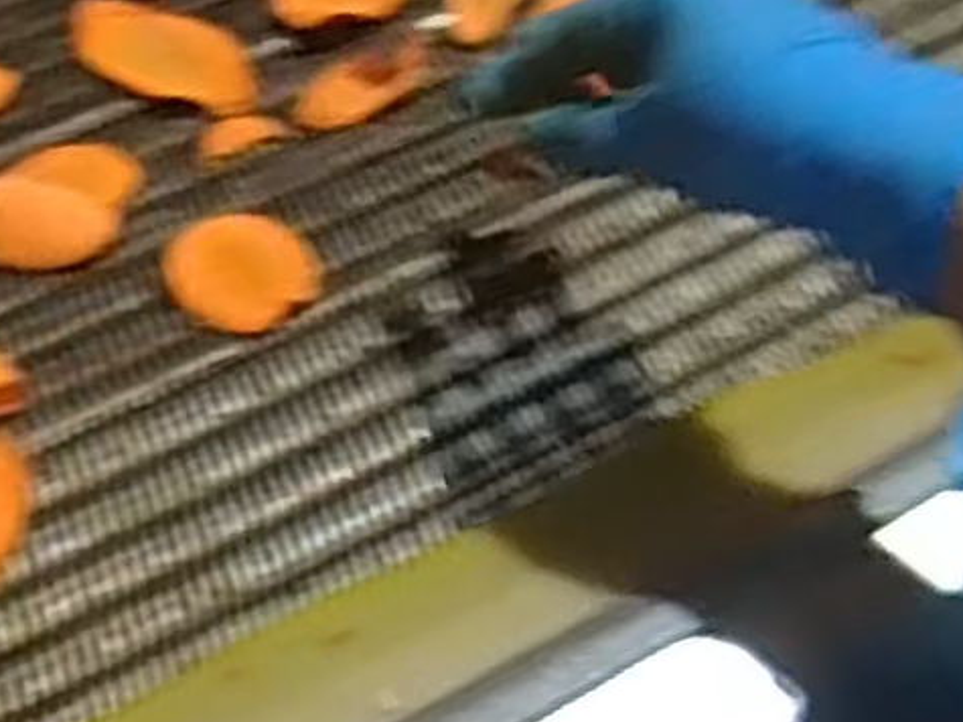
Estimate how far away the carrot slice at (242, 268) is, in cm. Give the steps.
Edges: (161, 273), (324, 273)
True span: about 5.7 cm
Span in pixels = 324 - 161 = 163 px
Focal length: about 1530 px
Depth = focal length * true span / span in pixels = 1530 * 5.7 / 163 = 53.5 cm
